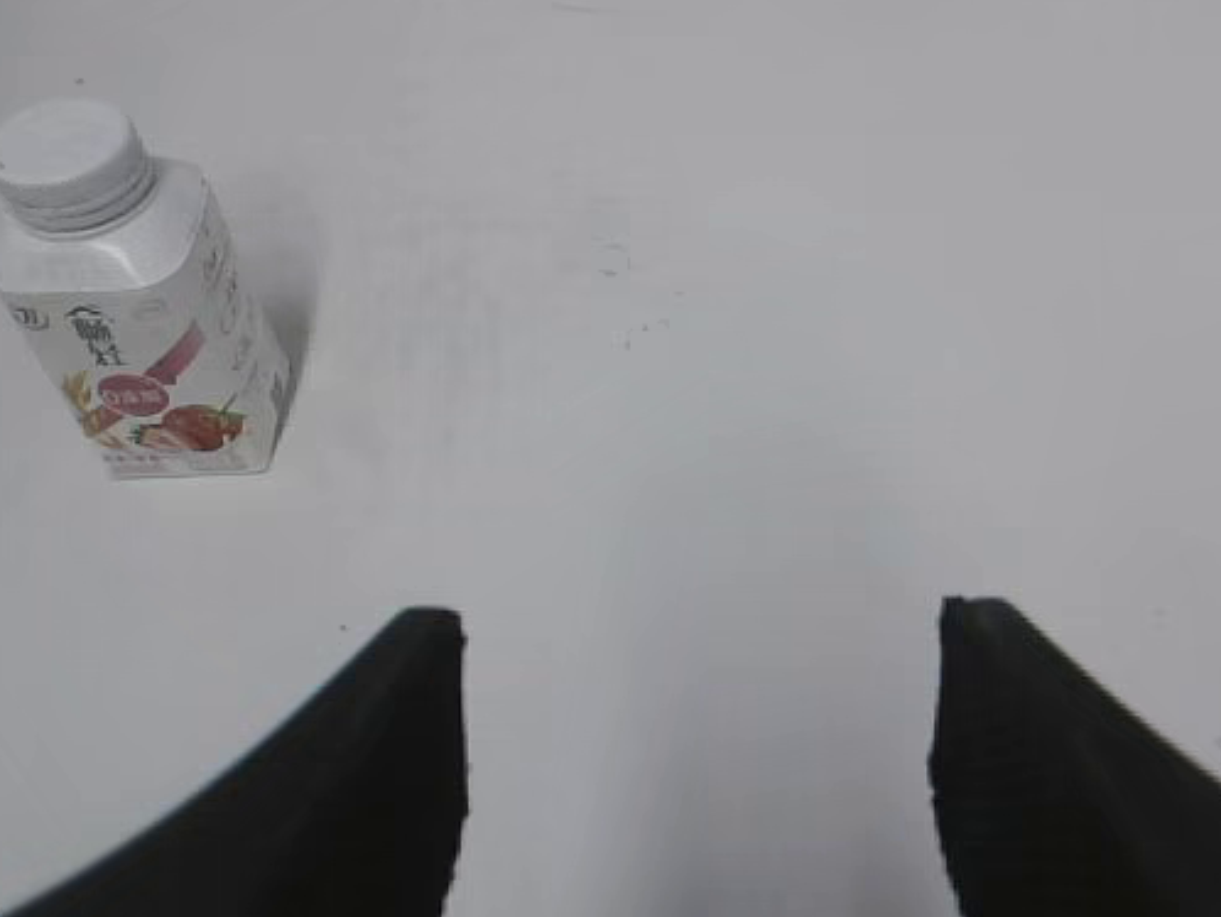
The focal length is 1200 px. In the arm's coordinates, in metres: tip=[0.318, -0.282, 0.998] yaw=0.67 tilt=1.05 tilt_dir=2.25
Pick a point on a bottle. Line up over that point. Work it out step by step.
Bottle: at (140, 329)
Going straight down, the gripper lands: below the image
Error right in the image ≈ -0.165 m
Error up in the image ≈ 0.191 m
Image right, in the arm's axes = (cos(yaw), sin(yaw)) = (cos(0.67), sin(0.67)) = (0.784, 0.621)
Image up, in the arm's axes = (-sin(yaw), cos(yaw)) = (-0.621, 0.784)
Move = error right × image right + error up × image up = -0.165 × (0.784, 0.621) + 0.191 × (-0.621, 0.784) = (-0.248, 0.047) m
Goal = tip + move = (0.318, -0.282) + (-0.248, 0.047) = (0.070, -0.235) m
Distance to move = √((-0.248)² + 0.047²) = 0.252 m
Lined up before moving (within 0.02 m)? 0.252 ≥ 0.02, so no
